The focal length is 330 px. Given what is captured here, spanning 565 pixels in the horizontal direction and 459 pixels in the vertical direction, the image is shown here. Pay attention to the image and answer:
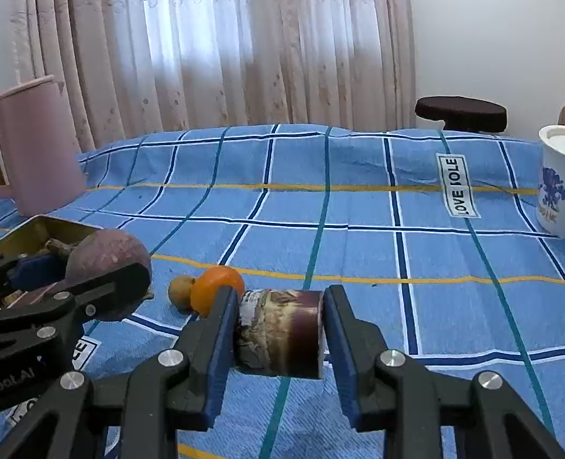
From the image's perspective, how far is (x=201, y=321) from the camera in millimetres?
101

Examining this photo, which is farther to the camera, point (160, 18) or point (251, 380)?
point (160, 18)

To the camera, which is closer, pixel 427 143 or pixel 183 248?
pixel 183 248

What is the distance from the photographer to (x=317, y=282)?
0.26 meters

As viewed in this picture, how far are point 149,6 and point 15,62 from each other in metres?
0.53

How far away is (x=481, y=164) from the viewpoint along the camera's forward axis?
1.121ft

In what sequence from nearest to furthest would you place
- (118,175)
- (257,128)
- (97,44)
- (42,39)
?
1. (257,128)
2. (118,175)
3. (42,39)
4. (97,44)

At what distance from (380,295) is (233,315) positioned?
15.5cm

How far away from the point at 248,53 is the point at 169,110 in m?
0.46

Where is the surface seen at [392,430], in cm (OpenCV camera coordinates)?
(2.6, 4.8, 6.6)

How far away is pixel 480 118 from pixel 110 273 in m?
2.03

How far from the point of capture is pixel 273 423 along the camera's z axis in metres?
0.16

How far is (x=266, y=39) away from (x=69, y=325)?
1514 millimetres

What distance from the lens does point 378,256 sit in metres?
0.28

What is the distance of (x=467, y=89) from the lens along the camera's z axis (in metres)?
1.99

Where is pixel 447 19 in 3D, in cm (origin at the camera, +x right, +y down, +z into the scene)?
(120.7, -149.3, 182.9)

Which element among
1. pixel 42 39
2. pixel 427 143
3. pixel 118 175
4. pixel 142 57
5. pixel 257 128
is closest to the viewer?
pixel 427 143

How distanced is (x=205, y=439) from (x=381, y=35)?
225.8 centimetres

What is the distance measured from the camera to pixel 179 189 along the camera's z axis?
44.0cm

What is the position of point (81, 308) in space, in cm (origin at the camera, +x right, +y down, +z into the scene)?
(-7.9, 3.2, 11.2)

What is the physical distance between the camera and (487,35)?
1703 millimetres

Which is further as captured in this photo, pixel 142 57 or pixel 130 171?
pixel 142 57

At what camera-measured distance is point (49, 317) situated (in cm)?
9.7
